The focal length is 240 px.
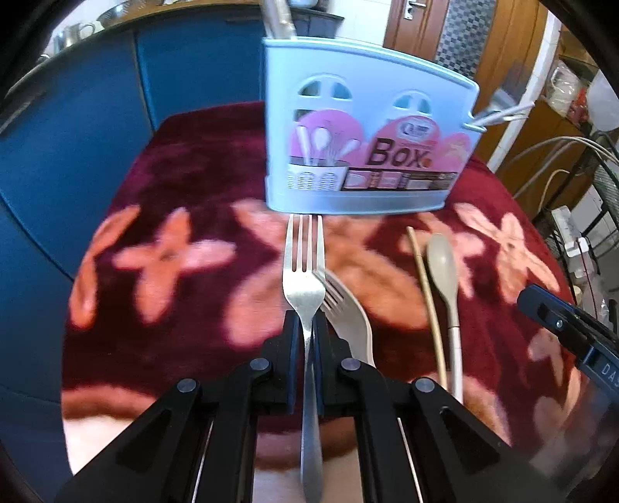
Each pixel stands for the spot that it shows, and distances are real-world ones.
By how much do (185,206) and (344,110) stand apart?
0.16m

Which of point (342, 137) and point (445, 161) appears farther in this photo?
point (445, 161)

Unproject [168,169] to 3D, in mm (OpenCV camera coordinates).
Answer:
(-165, -103, 229)

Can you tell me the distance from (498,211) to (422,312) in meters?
0.23

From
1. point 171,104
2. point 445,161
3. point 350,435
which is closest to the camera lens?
point 350,435

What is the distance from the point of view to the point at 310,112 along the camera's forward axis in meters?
0.13

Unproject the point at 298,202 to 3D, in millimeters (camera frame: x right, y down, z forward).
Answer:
(-9, -45, 192)

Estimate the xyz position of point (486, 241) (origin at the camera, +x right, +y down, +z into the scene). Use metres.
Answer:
(0.193, -0.017, 0.204)

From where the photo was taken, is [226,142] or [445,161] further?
[226,142]

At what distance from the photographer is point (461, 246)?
0.19 meters

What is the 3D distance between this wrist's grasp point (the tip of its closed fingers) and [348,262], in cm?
6.0

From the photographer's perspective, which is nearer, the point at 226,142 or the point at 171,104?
the point at 226,142

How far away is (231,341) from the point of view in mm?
130

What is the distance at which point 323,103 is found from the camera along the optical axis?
0.403ft

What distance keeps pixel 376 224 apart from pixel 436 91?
0.12m

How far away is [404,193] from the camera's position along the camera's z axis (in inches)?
7.82

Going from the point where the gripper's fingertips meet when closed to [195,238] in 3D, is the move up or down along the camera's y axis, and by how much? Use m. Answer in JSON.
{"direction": "up", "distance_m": 0.050}

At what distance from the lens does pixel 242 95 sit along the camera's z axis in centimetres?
65.7

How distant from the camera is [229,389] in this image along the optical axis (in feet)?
0.21

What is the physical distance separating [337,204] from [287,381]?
155 mm

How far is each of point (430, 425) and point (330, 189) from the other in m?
0.17

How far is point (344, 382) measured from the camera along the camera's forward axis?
2.84 inches

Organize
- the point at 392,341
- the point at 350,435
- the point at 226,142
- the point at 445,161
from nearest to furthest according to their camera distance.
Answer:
1. the point at 350,435
2. the point at 392,341
3. the point at 445,161
4. the point at 226,142

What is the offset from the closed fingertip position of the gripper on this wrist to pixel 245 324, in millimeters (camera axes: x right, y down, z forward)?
(-38, 6, 7)

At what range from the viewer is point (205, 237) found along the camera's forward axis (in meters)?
0.17

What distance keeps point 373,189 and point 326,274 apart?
9.7cm

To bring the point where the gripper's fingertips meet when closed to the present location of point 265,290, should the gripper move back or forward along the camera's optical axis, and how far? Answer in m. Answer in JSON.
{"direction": "forward", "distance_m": 0.022}
